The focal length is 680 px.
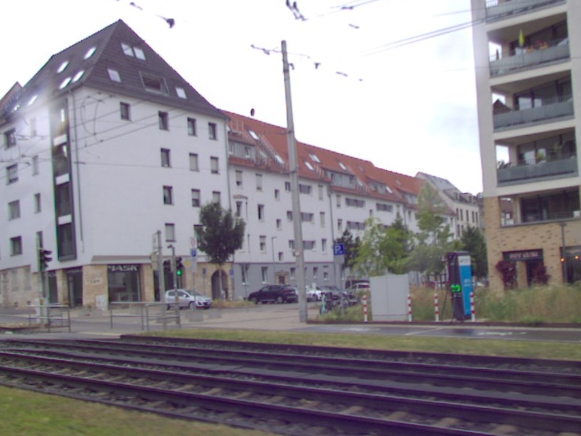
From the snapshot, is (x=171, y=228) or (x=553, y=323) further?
(x=171, y=228)

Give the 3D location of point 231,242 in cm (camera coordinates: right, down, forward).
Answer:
(-434, 178, 5023)

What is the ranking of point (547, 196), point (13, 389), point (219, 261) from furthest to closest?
point (219, 261)
point (547, 196)
point (13, 389)

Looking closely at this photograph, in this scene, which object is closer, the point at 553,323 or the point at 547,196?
the point at 553,323

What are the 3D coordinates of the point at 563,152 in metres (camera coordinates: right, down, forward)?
(14.57, -3.36, 36.46)

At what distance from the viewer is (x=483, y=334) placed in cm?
2106

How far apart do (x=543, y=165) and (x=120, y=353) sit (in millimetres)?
25658

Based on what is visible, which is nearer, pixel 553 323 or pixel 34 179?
pixel 553 323

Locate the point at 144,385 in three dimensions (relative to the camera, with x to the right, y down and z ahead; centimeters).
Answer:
(-248, 275, 1138)

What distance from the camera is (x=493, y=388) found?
8.90 meters

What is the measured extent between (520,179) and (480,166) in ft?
7.27

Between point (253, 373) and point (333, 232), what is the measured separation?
68185mm

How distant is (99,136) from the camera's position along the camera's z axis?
52.3 meters

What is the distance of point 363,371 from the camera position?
12.3 metres

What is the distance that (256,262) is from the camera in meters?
66.1

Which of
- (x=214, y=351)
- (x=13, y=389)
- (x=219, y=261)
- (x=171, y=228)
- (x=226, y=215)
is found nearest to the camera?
(x=13, y=389)

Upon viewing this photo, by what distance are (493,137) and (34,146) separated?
1518 inches

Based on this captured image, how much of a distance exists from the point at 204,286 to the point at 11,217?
2008cm

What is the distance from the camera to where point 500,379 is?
34.1 feet

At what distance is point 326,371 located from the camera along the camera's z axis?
12783mm

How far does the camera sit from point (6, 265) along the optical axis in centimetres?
6063

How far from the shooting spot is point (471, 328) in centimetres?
2191

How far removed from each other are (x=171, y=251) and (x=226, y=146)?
12296 millimetres
